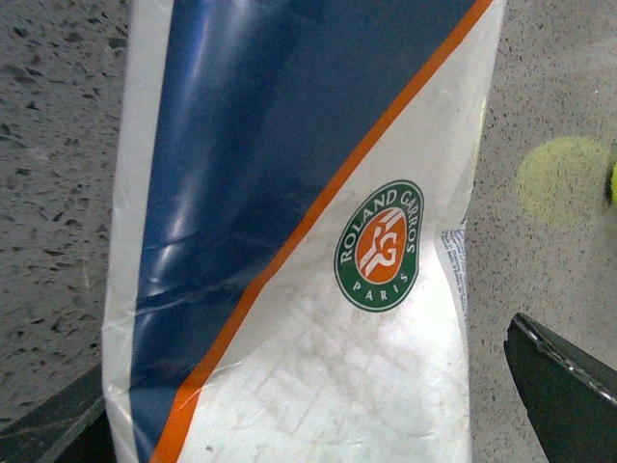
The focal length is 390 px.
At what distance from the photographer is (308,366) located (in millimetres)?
87

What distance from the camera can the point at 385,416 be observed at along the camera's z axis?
3.87 inches

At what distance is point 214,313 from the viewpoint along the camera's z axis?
7.3 centimetres

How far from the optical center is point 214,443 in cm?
7.2

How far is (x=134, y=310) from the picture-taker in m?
0.068

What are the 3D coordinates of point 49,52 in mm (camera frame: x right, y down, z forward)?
(-60, -42, 87)

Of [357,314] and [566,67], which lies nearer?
[357,314]

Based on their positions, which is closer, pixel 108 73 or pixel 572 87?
pixel 108 73

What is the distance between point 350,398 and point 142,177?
0.223 feet

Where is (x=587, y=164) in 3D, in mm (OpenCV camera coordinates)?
(182, -47, 248)

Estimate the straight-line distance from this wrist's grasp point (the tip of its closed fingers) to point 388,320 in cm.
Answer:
1.3

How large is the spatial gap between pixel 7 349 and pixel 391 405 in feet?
0.308

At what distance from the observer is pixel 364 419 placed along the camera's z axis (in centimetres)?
9.4

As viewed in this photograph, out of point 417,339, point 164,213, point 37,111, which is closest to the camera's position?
point 164,213

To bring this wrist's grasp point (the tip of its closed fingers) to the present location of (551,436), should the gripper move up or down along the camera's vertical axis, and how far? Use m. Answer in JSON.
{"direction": "down", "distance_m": 0.022}

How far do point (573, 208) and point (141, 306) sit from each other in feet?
0.861

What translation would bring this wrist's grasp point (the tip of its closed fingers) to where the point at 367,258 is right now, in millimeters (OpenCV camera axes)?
(7, -17, -6)

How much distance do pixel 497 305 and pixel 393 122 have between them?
147mm

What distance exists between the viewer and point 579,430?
0.249 feet

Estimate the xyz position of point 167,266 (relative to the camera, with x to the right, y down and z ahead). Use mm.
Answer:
(-25, 5, 67)

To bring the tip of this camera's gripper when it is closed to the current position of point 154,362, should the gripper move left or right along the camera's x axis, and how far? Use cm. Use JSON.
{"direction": "left", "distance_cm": 3.6}

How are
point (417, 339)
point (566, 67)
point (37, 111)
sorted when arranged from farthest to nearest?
point (566, 67), point (417, 339), point (37, 111)

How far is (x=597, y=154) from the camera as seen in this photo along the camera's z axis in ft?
0.839

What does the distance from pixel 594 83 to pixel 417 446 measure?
265 mm

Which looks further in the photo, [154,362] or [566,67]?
[566,67]

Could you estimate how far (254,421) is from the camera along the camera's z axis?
0.251ft
